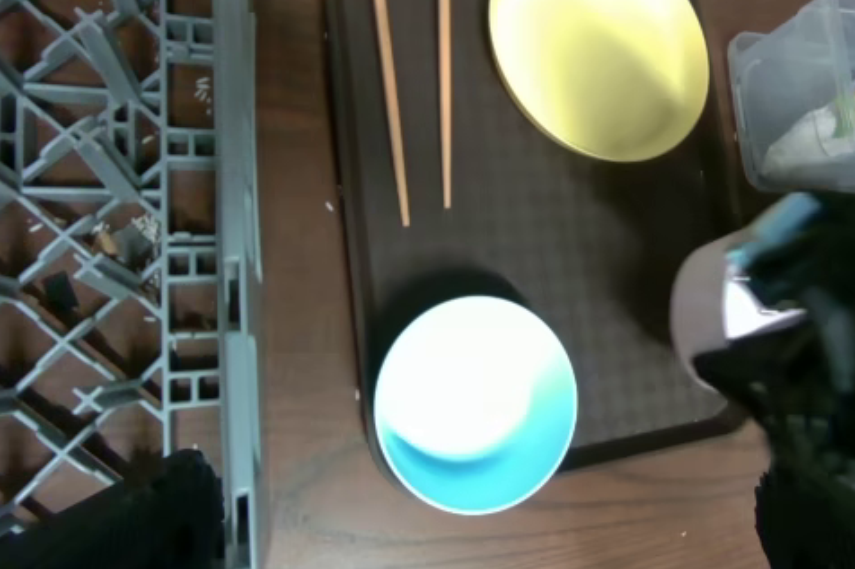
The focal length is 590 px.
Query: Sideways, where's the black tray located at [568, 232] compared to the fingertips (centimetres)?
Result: 5.7 centimetres right
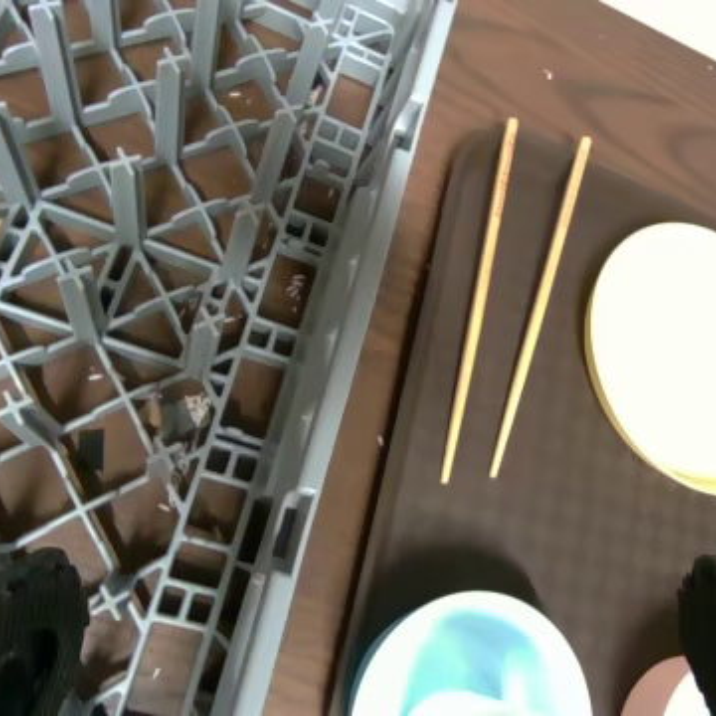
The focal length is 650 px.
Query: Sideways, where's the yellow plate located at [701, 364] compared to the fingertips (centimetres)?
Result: 21.9 centimetres right
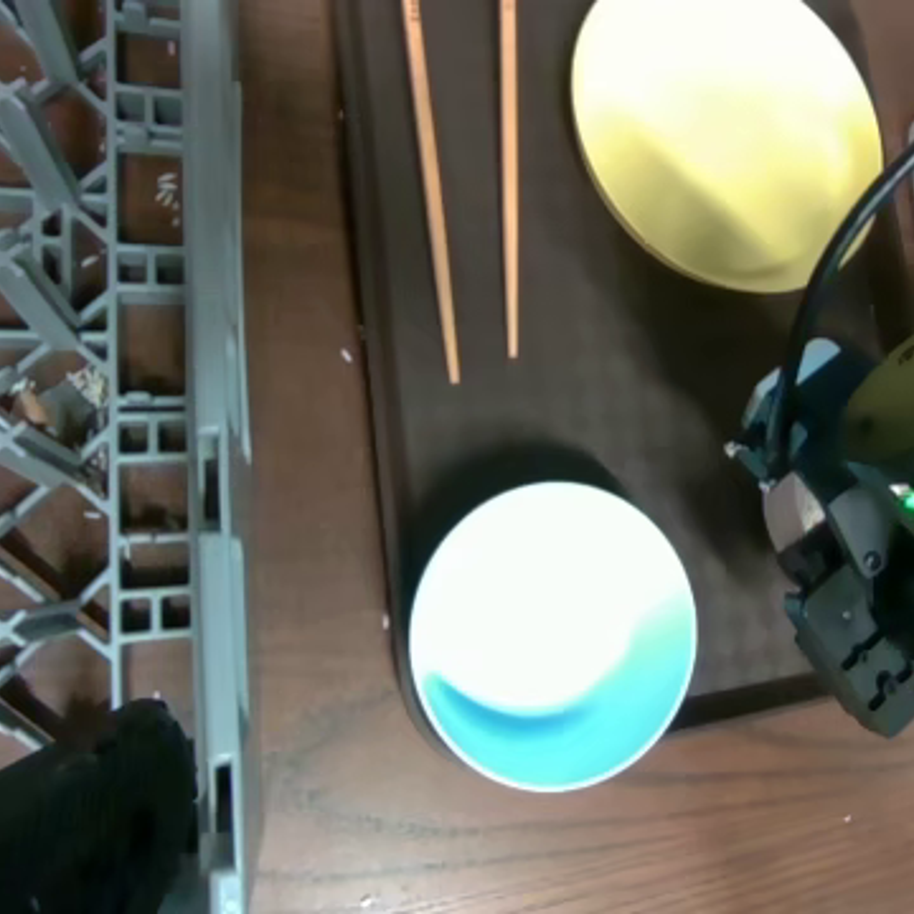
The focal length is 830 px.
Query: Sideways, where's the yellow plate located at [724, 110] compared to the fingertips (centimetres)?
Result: 8.3 centimetres right
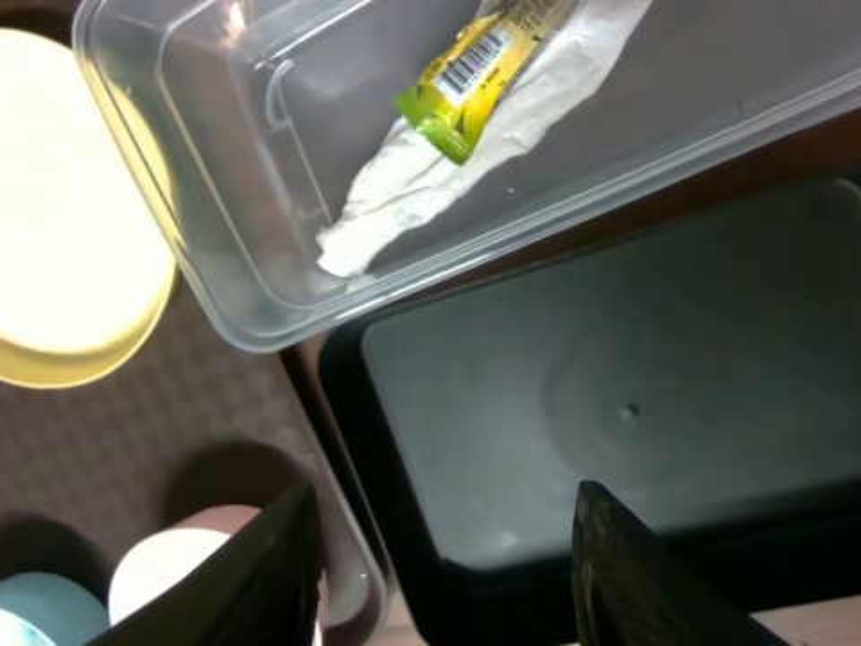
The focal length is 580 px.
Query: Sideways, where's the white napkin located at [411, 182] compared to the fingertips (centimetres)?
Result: 1.4 centimetres left
